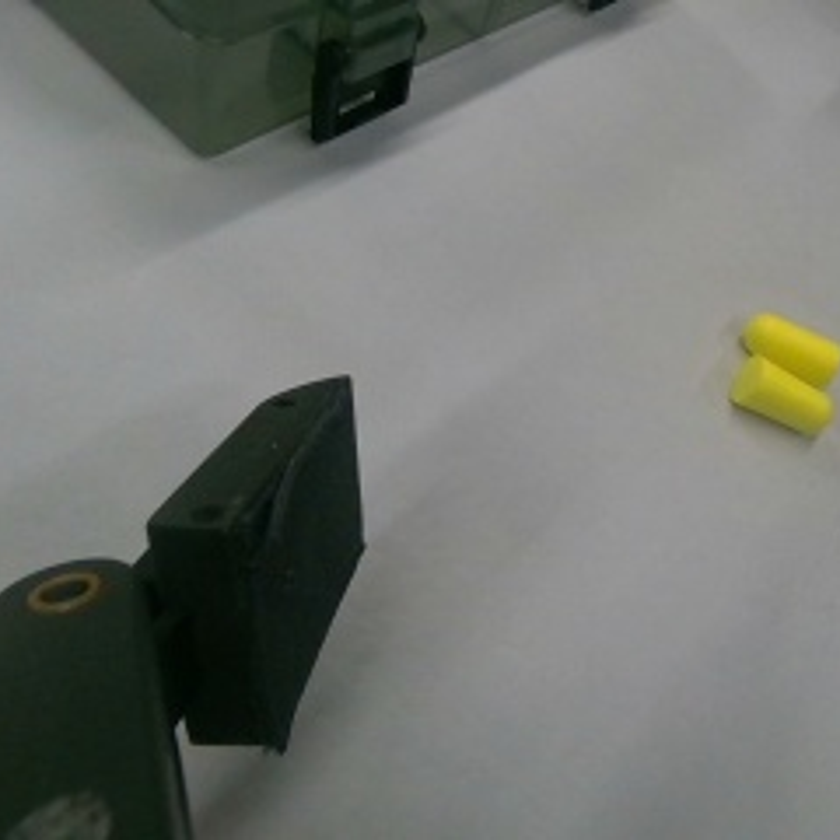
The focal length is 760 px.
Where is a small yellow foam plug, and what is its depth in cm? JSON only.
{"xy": [771, 393], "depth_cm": 18.0}
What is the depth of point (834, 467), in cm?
19.0
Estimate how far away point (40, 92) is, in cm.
15.7
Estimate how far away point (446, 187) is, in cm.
18.6
